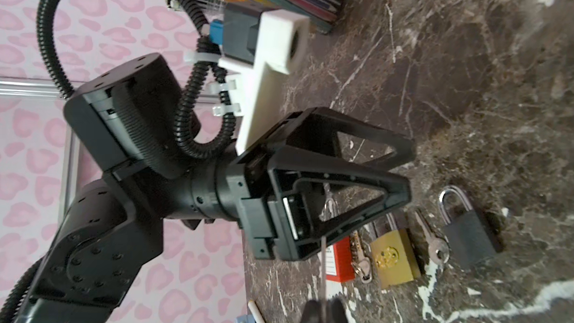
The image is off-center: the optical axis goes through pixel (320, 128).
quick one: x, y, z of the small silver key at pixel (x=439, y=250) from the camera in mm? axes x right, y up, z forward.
(90, -81, 243)
